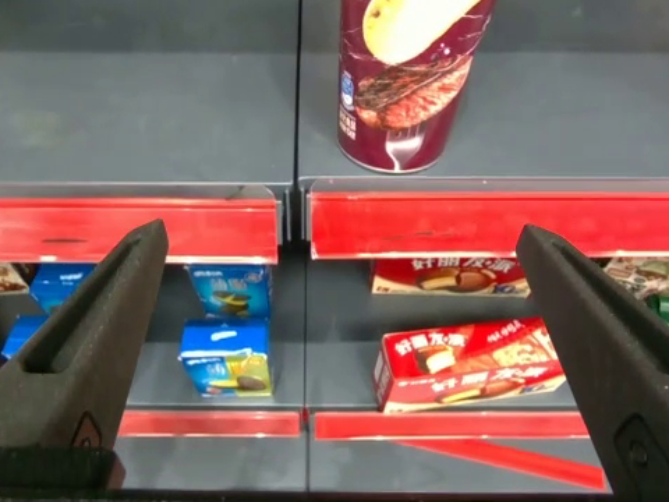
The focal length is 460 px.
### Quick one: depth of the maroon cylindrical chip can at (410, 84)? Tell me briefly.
Roughly 23.6 cm from the viewpoint.

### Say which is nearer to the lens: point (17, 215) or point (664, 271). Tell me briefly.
Point (17, 215).

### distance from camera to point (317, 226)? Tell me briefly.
28.2 cm.

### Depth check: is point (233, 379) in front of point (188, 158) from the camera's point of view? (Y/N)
N

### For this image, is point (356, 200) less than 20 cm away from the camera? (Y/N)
N

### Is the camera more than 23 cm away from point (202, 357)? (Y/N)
Y

